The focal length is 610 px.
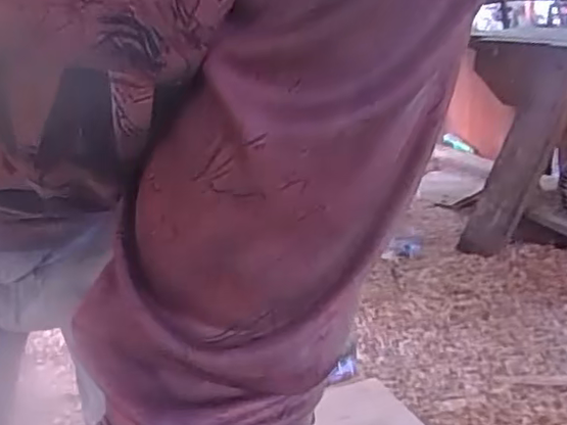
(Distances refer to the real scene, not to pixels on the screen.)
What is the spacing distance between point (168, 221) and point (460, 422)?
4.365 ft

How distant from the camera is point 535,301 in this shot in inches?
71.58

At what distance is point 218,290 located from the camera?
20.7cm

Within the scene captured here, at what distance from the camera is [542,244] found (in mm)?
1956

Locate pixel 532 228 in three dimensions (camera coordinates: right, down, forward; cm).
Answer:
(71.6, 5.6, 198.9)

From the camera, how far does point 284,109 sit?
0.609ft

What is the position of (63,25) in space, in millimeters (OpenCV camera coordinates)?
(-63, -53, 166)

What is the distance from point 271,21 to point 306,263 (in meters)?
0.080

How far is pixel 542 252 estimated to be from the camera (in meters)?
1.939

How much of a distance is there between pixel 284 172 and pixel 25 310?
331 mm

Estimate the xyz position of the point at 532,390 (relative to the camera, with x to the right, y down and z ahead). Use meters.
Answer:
(0.544, 0.408, 1.480)

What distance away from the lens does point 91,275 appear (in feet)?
1.428

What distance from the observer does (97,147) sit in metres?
0.195

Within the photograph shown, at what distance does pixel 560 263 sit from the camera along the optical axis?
6.186ft

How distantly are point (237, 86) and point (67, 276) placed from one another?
308 mm

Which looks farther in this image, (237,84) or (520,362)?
(520,362)

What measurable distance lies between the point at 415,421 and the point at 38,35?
1143mm

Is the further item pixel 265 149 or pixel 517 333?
pixel 517 333

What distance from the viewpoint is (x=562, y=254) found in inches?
74.73

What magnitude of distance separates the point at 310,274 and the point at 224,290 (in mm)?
31
